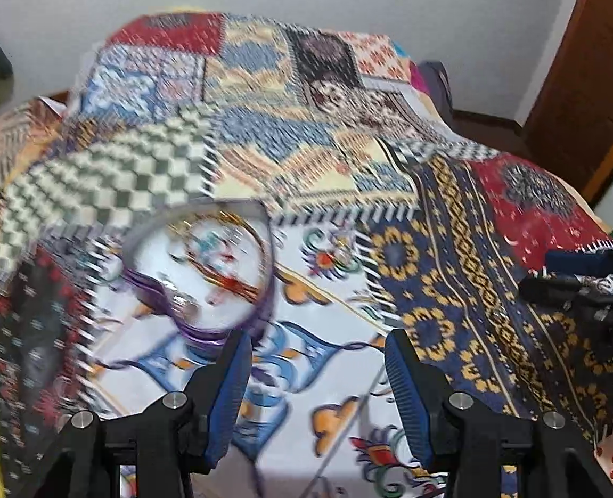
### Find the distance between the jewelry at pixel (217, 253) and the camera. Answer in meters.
0.197 meters

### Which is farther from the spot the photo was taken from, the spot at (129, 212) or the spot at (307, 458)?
The spot at (129, 212)

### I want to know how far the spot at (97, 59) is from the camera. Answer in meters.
0.431 meters

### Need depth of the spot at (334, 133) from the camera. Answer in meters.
0.306 meters

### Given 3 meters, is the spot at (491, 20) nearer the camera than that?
Yes

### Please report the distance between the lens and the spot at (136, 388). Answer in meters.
0.153 meters

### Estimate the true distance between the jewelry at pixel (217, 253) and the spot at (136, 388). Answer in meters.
0.095 meters

